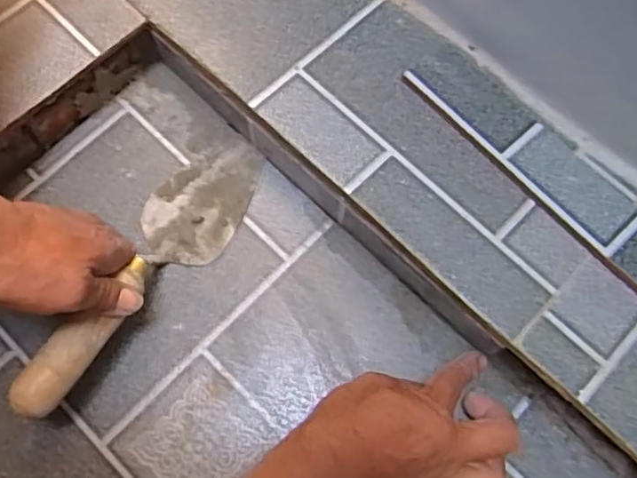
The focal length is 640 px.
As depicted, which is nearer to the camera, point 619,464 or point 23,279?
point 23,279

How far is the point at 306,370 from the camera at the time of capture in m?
0.489

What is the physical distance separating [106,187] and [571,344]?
1.243 feet

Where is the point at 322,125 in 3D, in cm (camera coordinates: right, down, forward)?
(0.3, -8.7, 49.1)

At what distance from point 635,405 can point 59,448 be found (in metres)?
0.404

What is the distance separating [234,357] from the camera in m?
0.491

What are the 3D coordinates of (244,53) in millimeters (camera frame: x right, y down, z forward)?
(-59, -147, 506)

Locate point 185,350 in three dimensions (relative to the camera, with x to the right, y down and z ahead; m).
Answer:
(-0.103, 0.086, 0.491)

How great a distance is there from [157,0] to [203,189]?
158 mm

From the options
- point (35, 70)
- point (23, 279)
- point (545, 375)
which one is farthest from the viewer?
point (35, 70)

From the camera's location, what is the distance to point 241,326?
0.498 meters

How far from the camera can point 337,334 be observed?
50.1cm

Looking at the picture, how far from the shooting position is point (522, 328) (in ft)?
1.460

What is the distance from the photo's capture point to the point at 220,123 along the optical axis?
1.813 ft

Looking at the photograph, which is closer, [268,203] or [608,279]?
[608,279]

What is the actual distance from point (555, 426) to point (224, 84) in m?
0.364

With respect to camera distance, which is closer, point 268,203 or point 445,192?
point 445,192

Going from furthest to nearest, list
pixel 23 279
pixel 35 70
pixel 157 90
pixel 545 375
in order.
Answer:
pixel 157 90 → pixel 35 70 → pixel 545 375 → pixel 23 279

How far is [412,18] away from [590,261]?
240 mm

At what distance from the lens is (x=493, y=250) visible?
464 mm

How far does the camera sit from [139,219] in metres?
0.521

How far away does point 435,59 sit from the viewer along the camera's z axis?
507mm

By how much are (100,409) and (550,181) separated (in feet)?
1.228
